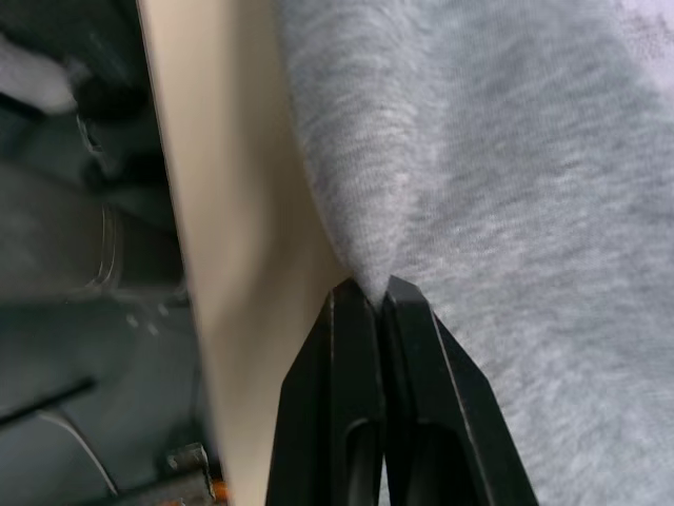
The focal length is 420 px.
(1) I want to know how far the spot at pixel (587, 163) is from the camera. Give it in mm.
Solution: 99
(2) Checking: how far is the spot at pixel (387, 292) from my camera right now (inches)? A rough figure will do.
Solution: 3
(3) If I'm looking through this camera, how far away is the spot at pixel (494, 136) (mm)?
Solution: 101
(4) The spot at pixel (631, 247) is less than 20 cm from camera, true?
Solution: Yes
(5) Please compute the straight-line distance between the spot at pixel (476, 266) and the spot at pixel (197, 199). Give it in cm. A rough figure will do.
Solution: 7
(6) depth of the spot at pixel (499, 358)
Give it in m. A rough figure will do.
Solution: 0.09
